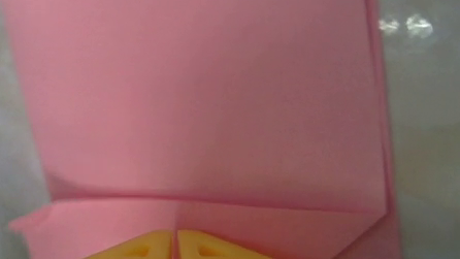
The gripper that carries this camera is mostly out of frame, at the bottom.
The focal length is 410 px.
Prompt: Estimate the vertical offset, in the tool frame, from the end-effector axis to the paper at (184, 30). Tell me briefly.
Response: Roughly 4.7 centimeters up.

Prompt: Report the depth value at the paper at (184, 30). Tell me briefly.
Response: 8.6 centimeters.

